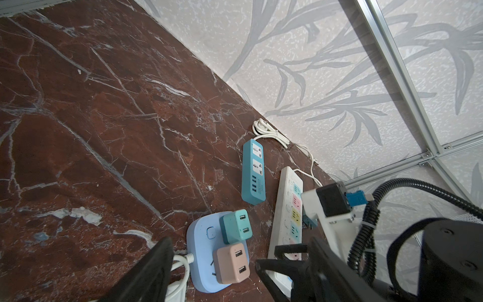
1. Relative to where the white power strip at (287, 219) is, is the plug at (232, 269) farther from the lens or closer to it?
Closer.
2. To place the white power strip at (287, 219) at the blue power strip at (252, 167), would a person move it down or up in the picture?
Up.
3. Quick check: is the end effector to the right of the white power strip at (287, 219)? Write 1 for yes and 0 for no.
0
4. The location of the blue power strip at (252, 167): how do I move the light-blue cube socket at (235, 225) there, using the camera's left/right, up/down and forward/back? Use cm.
3.6 cm right, then 7.0 cm up, then 15.4 cm forward.
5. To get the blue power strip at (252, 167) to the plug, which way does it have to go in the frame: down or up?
Down.
